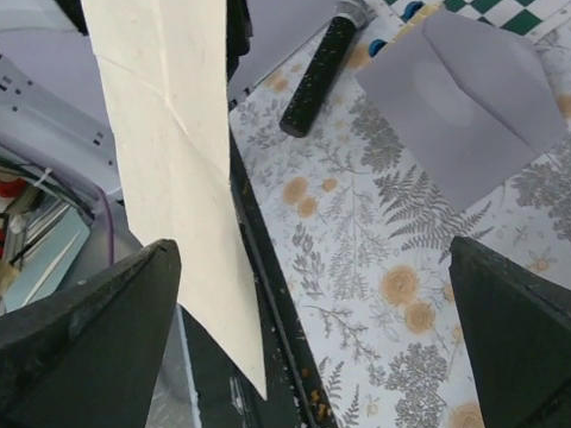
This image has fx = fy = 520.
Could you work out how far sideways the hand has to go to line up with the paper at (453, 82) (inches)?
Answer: Best guess: 5.8in right.
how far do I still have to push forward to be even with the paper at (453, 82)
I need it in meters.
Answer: Approx. 0.354m.
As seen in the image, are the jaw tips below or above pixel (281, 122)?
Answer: In the image, the jaw tips are below pixel (281, 122).
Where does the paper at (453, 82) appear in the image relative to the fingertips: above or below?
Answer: The paper at (453, 82) appears above the fingertips in the image.
